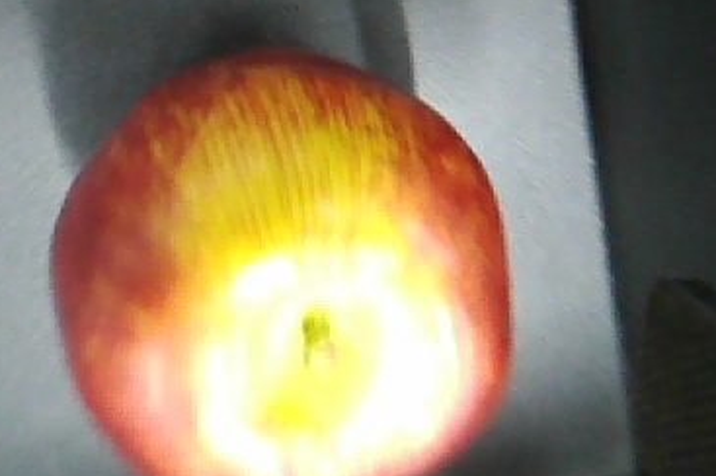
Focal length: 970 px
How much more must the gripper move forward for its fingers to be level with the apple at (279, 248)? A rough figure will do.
About 0.02 meters, forward only.
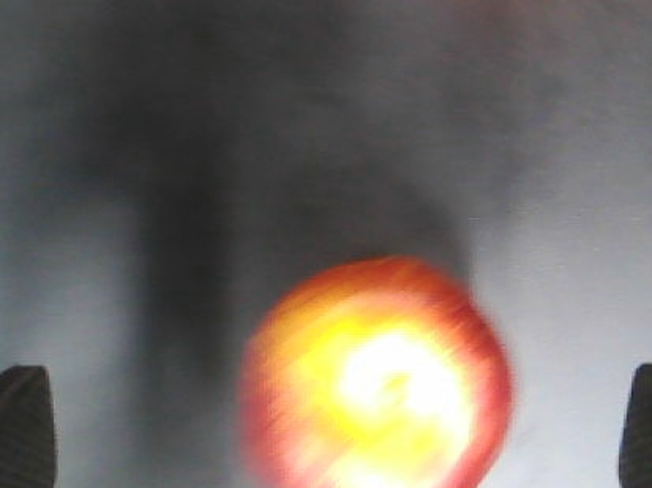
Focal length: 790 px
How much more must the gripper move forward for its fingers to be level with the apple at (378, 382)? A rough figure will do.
About 0.05 meters, forward only.
